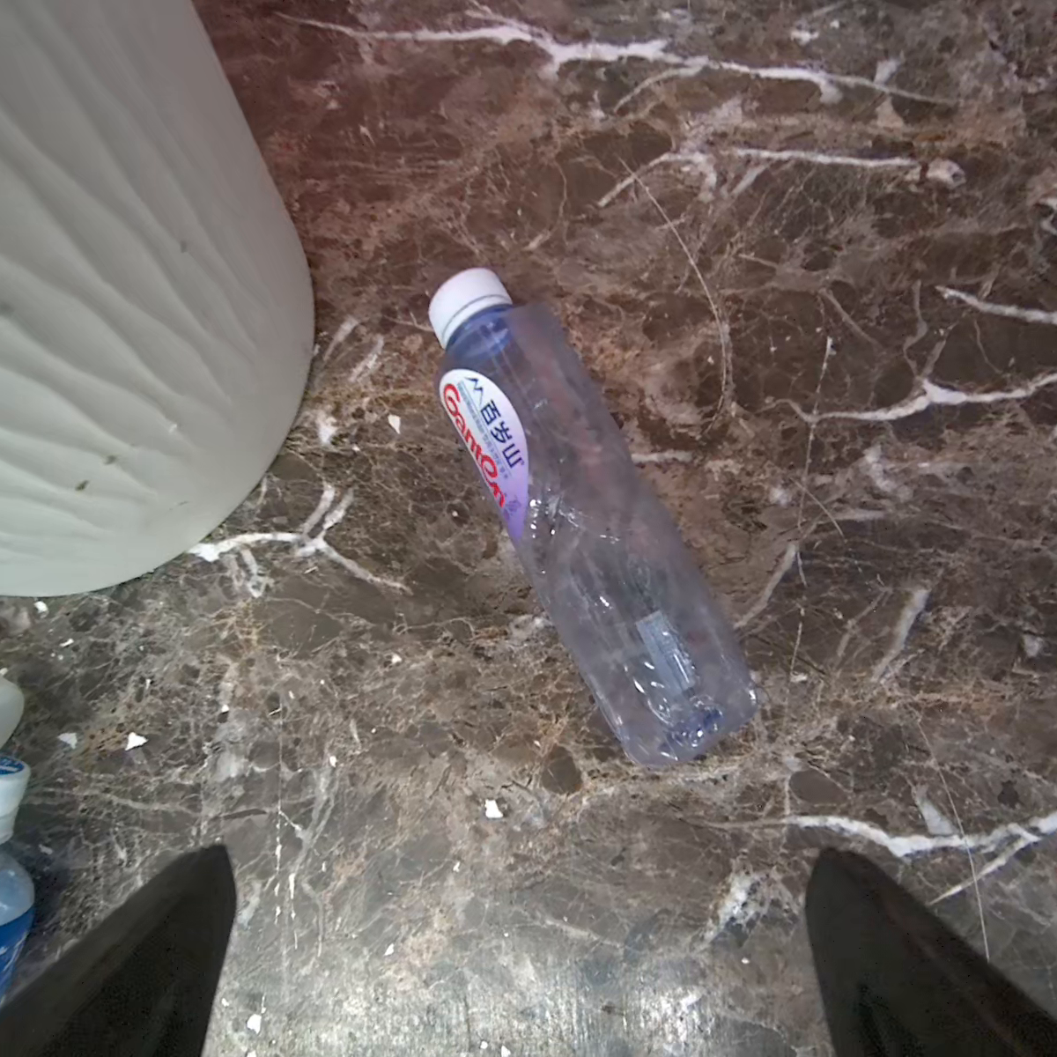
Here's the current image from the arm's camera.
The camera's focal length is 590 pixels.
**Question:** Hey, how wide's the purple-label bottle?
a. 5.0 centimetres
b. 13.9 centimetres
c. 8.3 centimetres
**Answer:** a

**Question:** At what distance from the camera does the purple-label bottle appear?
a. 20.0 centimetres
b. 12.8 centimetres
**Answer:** a

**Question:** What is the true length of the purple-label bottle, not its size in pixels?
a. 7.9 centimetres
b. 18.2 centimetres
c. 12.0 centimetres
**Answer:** b

